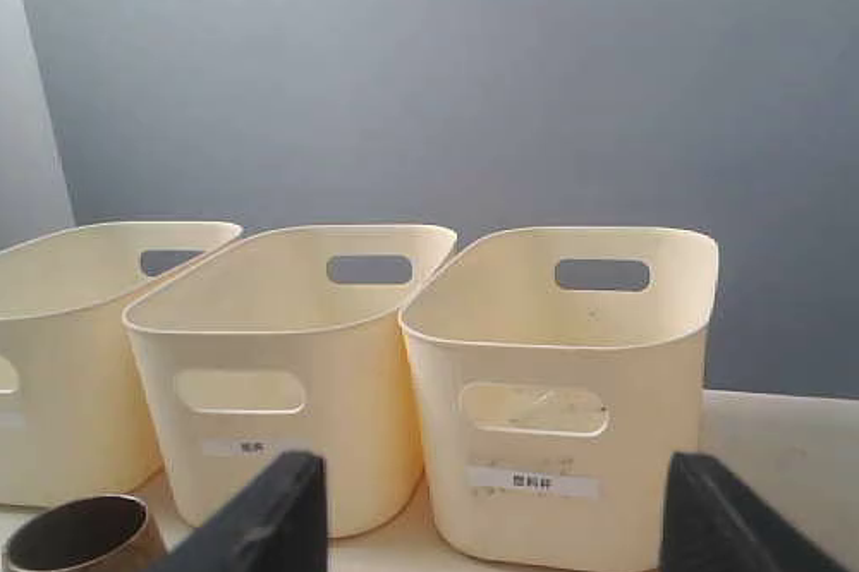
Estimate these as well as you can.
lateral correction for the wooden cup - 7.4 in left
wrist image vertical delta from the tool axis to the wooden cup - 7.2 in down
